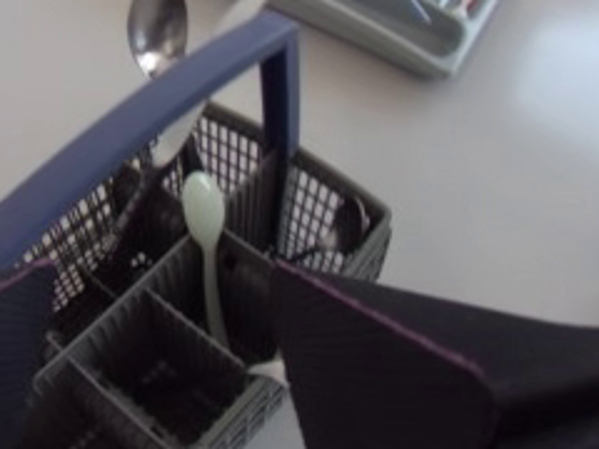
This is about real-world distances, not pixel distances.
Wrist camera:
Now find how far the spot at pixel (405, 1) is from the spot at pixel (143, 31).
That's roughly 0.348 m.

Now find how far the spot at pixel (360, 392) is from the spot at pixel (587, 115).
That's roughly 0.549 m.

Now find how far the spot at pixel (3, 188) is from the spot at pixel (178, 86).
That's roughly 0.295 m.

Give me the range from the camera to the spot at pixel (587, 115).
I'd estimate 0.524 m.

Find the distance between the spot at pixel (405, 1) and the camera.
0.550 m, roughly.

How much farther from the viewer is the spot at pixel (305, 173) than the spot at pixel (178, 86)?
Depth difference is 0.124 m.

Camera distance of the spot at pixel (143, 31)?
Close to 0.292 m.

